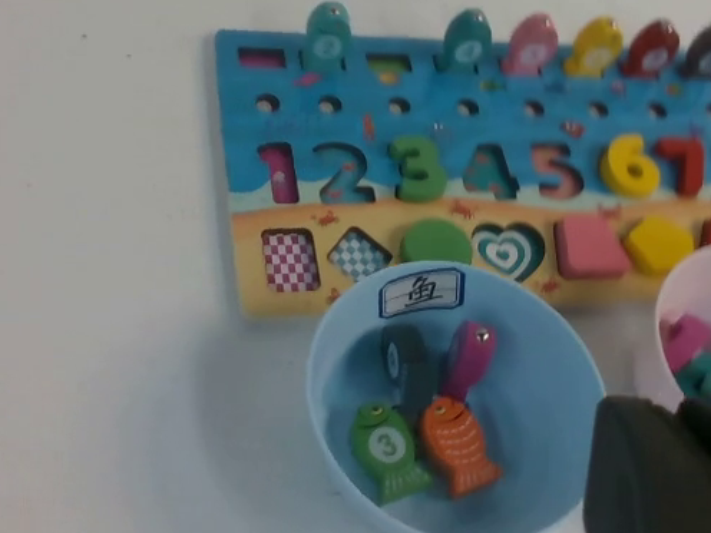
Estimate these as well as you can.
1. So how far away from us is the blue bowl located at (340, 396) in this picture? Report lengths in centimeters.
The z-distance from the camera to the blue bowl located at (340, 396) is 36.6 centimeters.
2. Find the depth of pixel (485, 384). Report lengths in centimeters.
The camera sees pixel (485, 384) at a depth of 37.8 centimeters.
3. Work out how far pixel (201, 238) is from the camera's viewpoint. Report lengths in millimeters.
The range from the camera to pixel (201, 238) is 401 millimeters.
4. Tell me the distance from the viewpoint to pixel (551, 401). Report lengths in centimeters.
From the viewpoint of this photo, pixel (551, 401) is 37.0 centimeters away.
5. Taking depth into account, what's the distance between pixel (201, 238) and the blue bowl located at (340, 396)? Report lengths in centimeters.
The blue bowl located at (340, 396) lies at a distance from pixel (201, 238) of about 10.0 centimeters.
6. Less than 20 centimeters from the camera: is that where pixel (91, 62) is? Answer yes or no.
No.
